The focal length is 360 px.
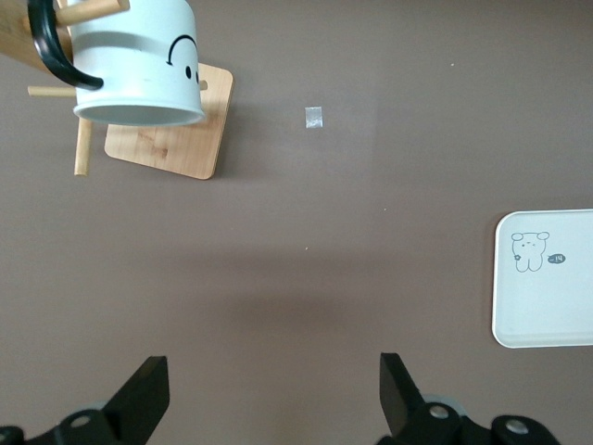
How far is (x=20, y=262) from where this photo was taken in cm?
55.2

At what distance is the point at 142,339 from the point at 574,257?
69.5 centimetres

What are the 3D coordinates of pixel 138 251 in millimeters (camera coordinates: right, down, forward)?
(-248, 39, 552)

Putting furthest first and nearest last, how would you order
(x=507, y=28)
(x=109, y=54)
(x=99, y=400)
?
(x=99, y=400) > (x=507, y=28) > (x=109, y=54)

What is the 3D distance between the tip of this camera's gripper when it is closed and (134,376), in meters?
0.061

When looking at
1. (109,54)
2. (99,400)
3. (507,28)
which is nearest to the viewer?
(109,54)

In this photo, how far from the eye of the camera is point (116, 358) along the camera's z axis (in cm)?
57.3

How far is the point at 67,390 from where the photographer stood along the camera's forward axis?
0.578 meters

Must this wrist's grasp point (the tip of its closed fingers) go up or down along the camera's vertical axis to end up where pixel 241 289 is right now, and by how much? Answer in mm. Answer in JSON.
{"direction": "down", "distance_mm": 36}

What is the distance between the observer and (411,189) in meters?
0.545

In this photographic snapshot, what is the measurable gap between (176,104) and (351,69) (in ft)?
1.118

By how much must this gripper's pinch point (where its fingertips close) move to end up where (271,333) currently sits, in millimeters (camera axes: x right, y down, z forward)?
(-35, 107, 406)

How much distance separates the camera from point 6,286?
0.556m

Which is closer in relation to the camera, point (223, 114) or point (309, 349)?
point (223, 114)

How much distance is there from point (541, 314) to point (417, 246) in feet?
0.766

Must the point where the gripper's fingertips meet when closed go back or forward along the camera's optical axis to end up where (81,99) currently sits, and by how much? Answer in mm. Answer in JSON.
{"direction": "forward", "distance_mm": 82}

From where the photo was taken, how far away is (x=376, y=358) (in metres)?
0.577

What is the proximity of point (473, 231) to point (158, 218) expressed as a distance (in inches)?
19.09

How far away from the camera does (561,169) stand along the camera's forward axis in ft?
1.782

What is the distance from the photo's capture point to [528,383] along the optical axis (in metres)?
0.586

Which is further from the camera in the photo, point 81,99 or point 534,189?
point 534,189

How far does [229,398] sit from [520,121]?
2.055 ft

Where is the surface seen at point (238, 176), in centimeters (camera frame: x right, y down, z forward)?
(-9.1, -7.5, 54.0)

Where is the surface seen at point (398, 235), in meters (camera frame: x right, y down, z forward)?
(0.153, 0.014, 0.553)

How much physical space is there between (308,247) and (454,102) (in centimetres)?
30.8

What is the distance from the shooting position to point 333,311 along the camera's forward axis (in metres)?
0.567
